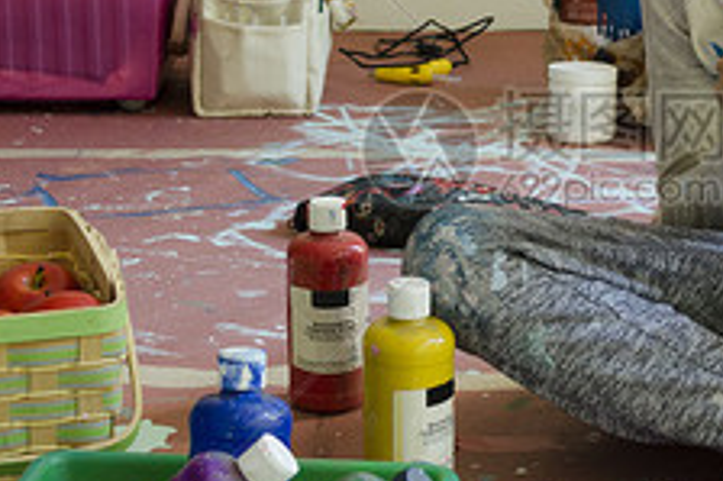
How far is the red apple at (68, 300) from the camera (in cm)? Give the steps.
Endpoints: (26, 309), (101, 305)
Actual size ≈ 7.4 cm
Apparent size = √((101 - 26)² + (309 - 305)²) = 75 px
Focal length ≈ 1740 px
Depth = focal length × actual size / apparent size = 1740 × 7.4 / 75 = 171.7 cm
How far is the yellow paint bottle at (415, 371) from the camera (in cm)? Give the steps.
Endpoints: (409, 276), (409, 462)
Actual size ≈ 18.0 cm
Apparent size = 462 - 276 = 186 px
Depth = focal length × actual size / apparent size = 1740 × 18.0 / 186 = 168.4 cm
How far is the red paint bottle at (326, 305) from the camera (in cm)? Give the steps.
Endpoints: (326, 194), (326, 416)
Actual size ≈ 24.7 cm
Apparent size = 416 - 194 = 222 px
Depth = focal length × actual size / apparent size = 1740 × 24.7 / 222 = 193.6 cm
